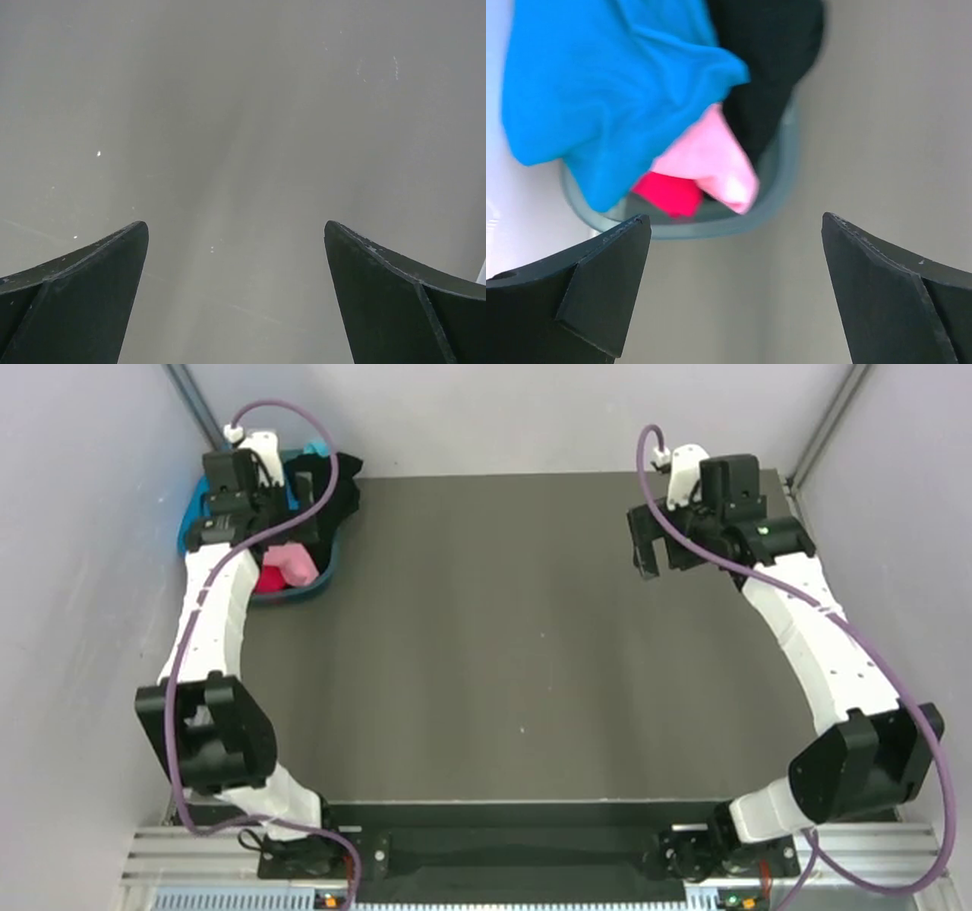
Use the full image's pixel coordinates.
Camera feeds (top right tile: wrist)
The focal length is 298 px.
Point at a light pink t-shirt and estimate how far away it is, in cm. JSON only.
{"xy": [713, 163], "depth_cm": 27.5}
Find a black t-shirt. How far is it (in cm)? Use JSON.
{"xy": [767, 68], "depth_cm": 26.4}
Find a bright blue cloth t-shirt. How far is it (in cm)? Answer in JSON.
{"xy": [600, 91], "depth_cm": 24.5}
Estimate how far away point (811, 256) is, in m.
0.36
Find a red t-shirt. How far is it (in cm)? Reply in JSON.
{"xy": [668, 193], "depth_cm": 30.6}
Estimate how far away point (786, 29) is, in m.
0.25
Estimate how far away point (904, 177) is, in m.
0.35
